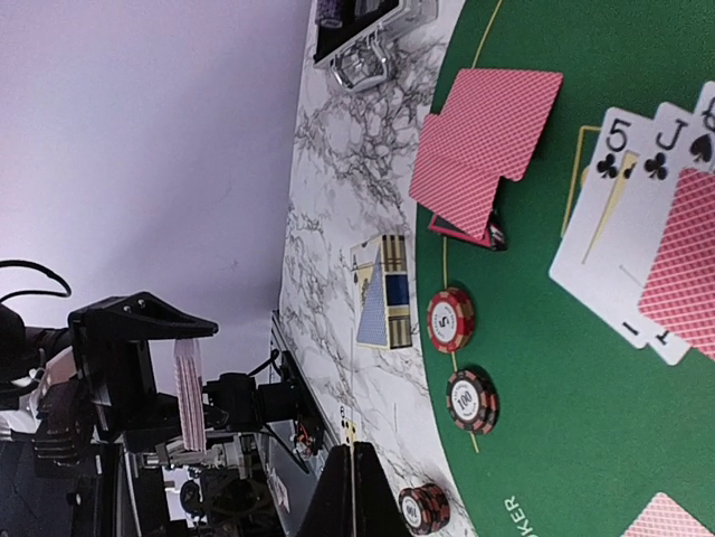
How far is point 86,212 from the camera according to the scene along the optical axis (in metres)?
0.551

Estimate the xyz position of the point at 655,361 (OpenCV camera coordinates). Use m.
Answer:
(0.126, 0.040, 0.120)

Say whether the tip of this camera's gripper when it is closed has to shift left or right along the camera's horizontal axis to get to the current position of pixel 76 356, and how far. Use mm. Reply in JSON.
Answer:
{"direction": "left", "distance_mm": 187}

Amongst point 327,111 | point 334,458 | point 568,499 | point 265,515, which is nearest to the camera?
point 334,458

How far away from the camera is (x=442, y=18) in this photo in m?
0.245

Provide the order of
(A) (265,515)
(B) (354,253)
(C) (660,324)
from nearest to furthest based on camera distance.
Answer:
(C) (660,324) → (B) (354,253) → (A) (265,515)

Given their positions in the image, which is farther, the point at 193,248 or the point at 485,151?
the point at 193,248

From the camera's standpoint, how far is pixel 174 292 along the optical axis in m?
0.673

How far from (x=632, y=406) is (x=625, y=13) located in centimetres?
17.6

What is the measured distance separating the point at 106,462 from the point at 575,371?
3.822 ft

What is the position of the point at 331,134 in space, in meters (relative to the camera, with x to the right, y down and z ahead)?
(-0.021, -0.160, 0.456)

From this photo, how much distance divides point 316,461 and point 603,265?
51.0 centimetres

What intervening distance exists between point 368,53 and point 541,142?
0.222 meters

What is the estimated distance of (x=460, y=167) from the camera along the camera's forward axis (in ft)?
0.730

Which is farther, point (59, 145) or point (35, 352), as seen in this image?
point (59, 145)

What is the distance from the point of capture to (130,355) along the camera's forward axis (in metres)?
0.250

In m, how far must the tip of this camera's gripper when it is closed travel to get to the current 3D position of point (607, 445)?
0.130

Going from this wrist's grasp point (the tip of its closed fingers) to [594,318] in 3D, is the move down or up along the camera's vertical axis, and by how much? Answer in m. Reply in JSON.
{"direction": "up", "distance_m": 0.028}

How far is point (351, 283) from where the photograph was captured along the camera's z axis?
409 millimetres

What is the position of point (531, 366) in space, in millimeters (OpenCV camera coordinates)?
(98, 54, 186)

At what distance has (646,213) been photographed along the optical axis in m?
0.125

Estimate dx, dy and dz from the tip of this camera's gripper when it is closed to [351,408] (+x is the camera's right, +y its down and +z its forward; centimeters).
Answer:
(0.2, 10.8, 31.6)

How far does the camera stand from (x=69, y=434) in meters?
0.146

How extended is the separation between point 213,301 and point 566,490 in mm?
673

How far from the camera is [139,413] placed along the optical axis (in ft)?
0.810

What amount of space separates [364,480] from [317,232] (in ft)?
1.449

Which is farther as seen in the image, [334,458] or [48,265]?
[48,265]
